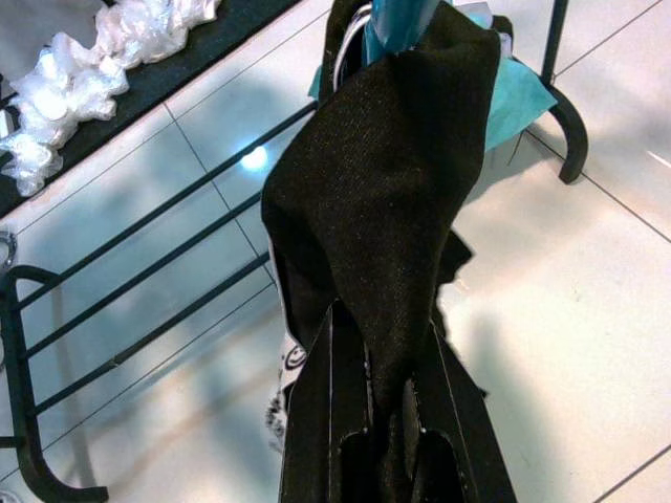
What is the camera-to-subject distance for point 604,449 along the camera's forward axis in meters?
0.563

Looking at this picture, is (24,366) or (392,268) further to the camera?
(24,366)

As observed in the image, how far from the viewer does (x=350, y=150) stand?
0.089 m

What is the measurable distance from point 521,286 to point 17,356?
88.9 centimetres

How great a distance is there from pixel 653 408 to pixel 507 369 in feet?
0.607

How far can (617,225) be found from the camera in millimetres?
657

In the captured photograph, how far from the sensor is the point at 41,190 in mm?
962

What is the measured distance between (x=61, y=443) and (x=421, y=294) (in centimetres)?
88.5

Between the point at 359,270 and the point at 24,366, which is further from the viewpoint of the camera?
the point at 24,366

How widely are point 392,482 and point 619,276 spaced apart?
0.699 m

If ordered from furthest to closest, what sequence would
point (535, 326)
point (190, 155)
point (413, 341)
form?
1. point (190, 155)
2. point (535, 326)
3. point (413, 341)

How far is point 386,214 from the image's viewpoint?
0.081 metres

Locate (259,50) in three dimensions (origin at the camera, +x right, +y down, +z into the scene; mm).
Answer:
(-172, -435, 937)

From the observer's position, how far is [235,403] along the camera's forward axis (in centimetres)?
69.9

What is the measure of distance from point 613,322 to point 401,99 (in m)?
0.668

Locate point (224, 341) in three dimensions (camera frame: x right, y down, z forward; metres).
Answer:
(-0.196, 0.167, 0.738)

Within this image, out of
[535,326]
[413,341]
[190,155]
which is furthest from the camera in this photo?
[190,155]

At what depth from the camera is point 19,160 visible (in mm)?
983

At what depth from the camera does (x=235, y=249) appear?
2.584ft

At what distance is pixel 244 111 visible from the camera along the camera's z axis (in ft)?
2.927

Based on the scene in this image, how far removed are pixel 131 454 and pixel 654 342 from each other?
32.56 inches

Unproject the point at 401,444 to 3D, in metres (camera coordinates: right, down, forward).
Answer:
(0.011, 0.034, 0.071)

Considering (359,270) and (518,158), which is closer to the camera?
(359,270)
